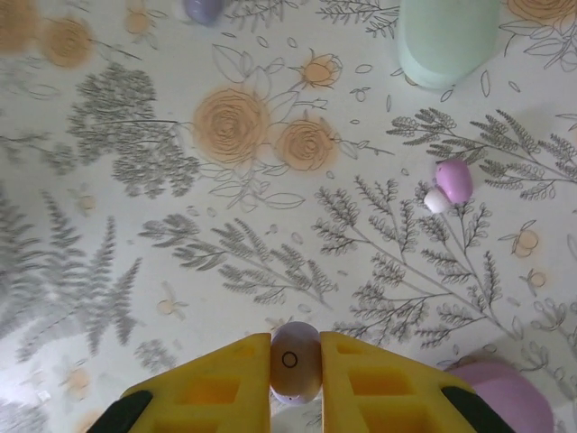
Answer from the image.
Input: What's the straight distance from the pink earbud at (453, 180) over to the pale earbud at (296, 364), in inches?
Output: My estimate is 5 in.
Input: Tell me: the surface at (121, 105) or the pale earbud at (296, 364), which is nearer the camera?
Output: the pale earbud at (296, 364)
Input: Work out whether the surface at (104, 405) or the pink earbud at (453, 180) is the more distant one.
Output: The surface at (104, 405) is further.
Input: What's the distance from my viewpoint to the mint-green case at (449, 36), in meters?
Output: Its depth is about 0.15 m.
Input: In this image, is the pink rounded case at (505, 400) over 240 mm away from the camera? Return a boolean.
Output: false
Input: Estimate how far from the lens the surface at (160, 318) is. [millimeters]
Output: 192 mm.
